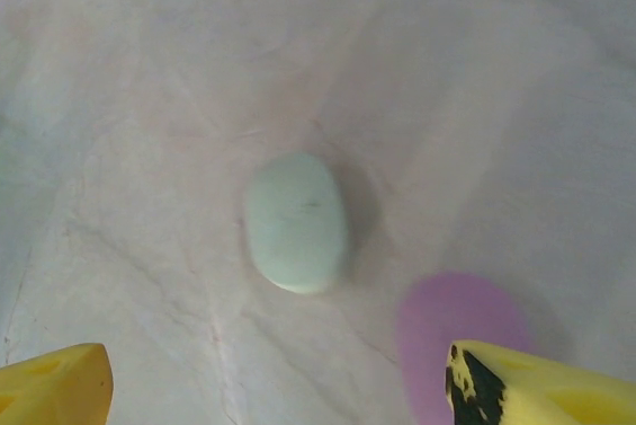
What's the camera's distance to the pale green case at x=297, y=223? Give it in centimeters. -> The z-distance from the camera to the pale green case at x=297, y=223 is 17.7 centimeters.
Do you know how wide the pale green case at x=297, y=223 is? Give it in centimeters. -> In reality, the pale green case at x=297, y=223 is 4.1 centimeters wide.
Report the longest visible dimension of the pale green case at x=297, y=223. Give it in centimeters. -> In the real world, the longest dimension of the pale green case at x=297, y=223 is about 5.8 centimeters.
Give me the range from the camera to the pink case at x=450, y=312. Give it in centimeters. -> Measured from the camera, the pink case at x=450, y=312 is 14.4 centimeters away.
